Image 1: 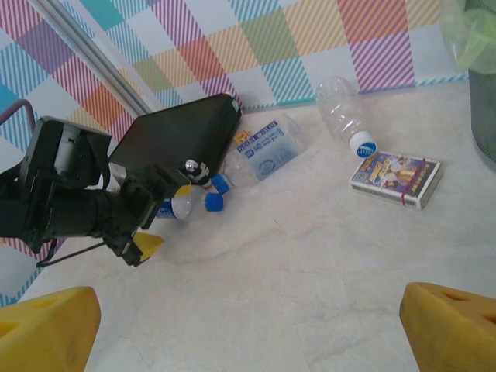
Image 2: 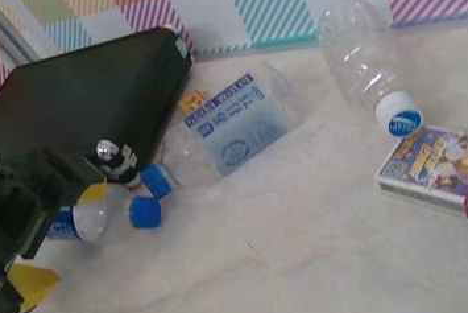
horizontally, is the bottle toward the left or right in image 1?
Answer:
Right
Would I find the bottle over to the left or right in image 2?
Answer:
Right
